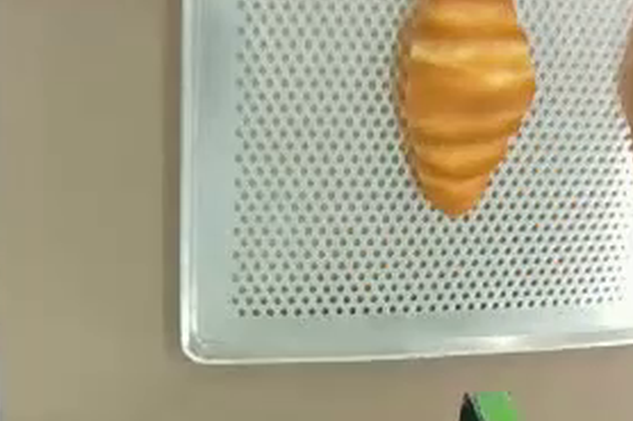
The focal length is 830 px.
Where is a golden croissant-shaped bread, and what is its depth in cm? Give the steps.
Location: (465, 69)
Opposite edges: (399, 78), (533, 78)
Size in pixels = 533 - 399 = 134 px
Physical size ~ 7.1 cm
Distance from the camera = focal length * physical size / size in pixels = 830 * 7.1 / 134 = 44.0 cm
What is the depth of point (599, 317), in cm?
48.7
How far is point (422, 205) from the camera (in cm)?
46.4
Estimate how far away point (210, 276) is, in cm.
46.5
